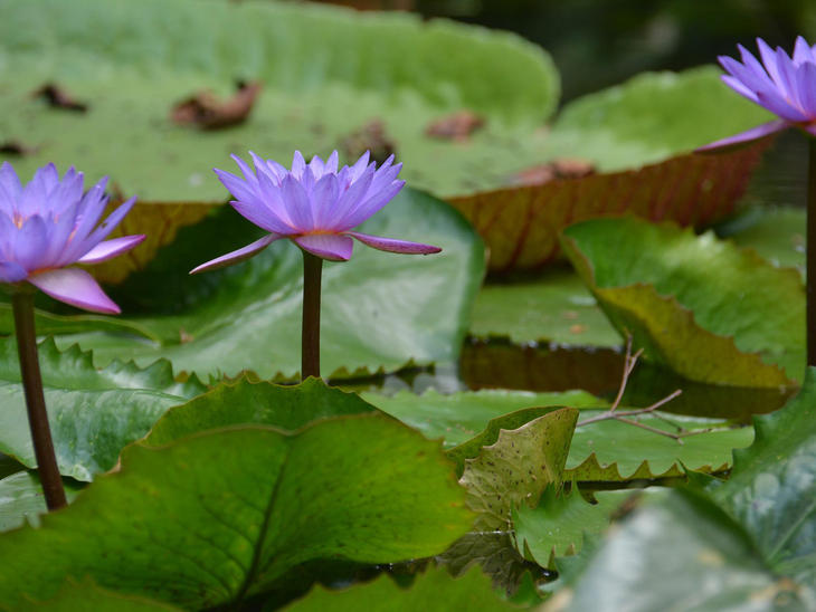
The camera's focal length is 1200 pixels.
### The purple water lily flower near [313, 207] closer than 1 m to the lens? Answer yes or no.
Yes

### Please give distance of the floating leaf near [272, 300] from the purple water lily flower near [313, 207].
I get 0.248 m.

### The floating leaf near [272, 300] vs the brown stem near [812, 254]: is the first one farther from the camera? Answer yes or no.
Yes

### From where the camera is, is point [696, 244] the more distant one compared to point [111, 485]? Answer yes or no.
Yes

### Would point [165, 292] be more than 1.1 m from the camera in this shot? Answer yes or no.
No

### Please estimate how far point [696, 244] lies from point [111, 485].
approx 0.491 m

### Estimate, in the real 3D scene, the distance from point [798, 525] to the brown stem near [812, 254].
I'd say 0.200 m.

